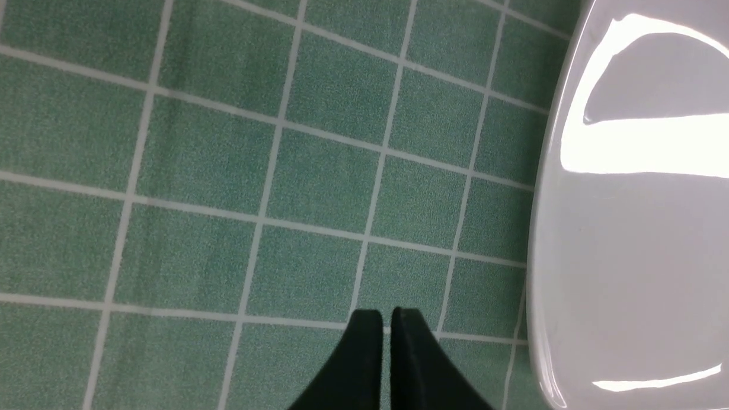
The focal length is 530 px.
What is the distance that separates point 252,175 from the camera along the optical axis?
208 mm

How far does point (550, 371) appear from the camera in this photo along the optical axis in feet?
0.876

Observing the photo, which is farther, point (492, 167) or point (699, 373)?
point (699, 373)

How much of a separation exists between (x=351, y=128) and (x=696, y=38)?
0.213 metres

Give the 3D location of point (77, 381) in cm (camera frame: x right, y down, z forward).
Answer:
(-10.0, 6.2, 18.7)

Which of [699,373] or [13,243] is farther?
[699,373]

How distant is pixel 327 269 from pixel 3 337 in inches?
4.55

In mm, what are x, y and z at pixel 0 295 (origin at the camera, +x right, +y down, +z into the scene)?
(-119, 29, 175)

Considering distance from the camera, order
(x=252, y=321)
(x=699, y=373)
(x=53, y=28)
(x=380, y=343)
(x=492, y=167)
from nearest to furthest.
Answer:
(x=380, y=343), (x=53, y=28), (x=252, y=321), (x=492, y=167), (x=699, y=373)

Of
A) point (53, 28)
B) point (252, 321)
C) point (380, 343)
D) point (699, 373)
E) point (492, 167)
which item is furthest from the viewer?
point (699, 373)

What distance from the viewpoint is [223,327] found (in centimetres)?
20.8

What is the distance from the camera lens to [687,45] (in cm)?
29.8

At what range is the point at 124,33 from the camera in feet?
0.605

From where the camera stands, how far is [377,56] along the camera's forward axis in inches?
8.99

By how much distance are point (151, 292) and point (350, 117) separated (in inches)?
4.08

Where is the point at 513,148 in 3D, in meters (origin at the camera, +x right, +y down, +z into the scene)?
(0.074, -0.028, 0.266)

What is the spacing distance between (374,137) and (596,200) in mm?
128

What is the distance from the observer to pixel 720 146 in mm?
320

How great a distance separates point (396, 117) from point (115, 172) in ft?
0.377

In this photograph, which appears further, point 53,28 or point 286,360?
point 286,360

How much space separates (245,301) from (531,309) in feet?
0.444

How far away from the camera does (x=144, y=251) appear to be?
19.3 centimetres

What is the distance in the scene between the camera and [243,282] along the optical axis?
210 millimetres
